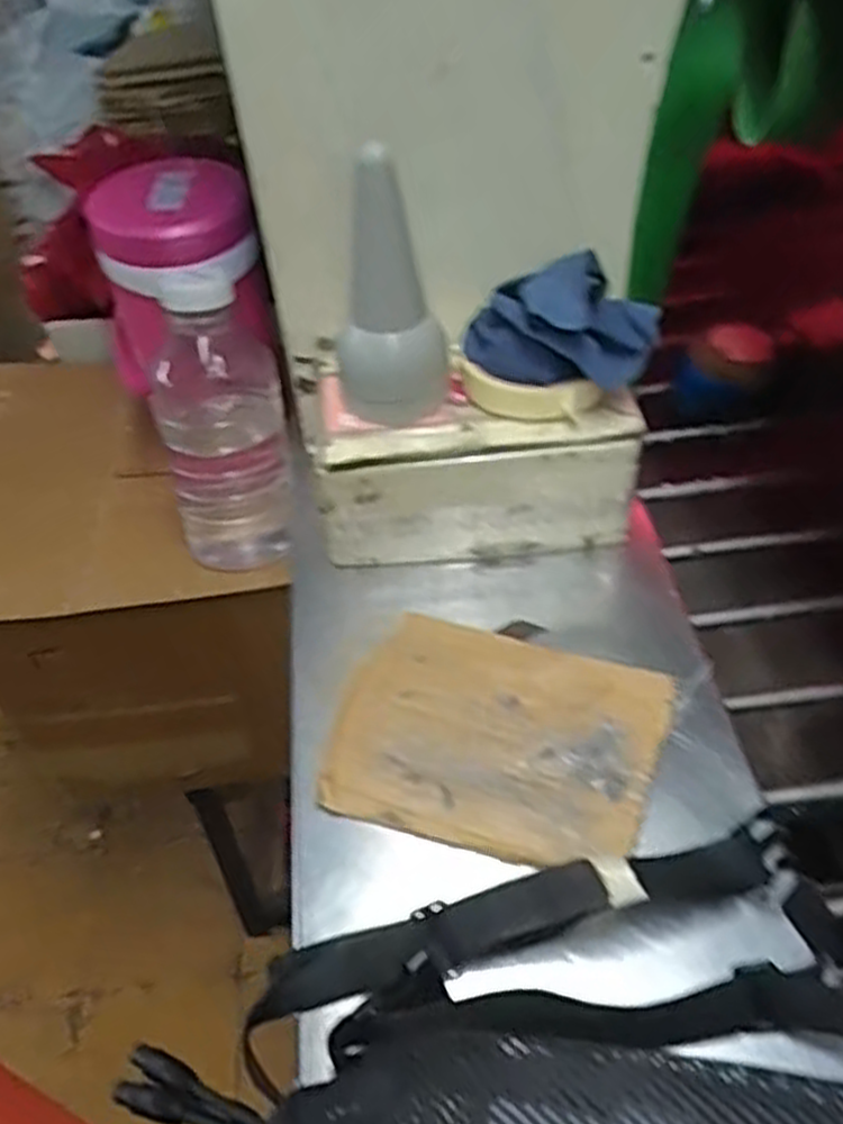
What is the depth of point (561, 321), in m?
0.486
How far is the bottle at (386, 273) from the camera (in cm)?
50.5
